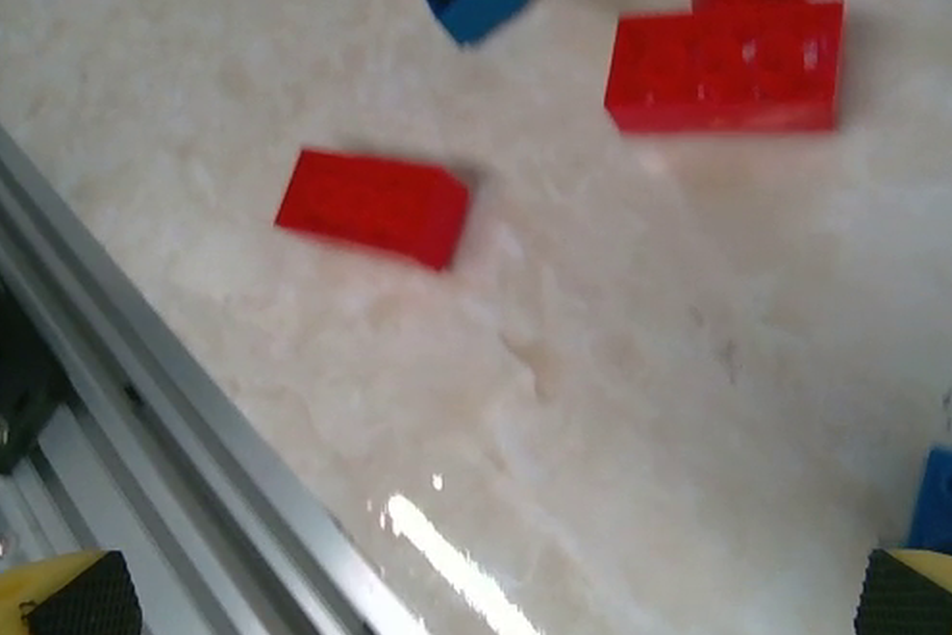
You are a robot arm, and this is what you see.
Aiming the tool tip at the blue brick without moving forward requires 1 centimeter to the left and 5 centimeters up.
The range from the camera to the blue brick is 26 centimeters.
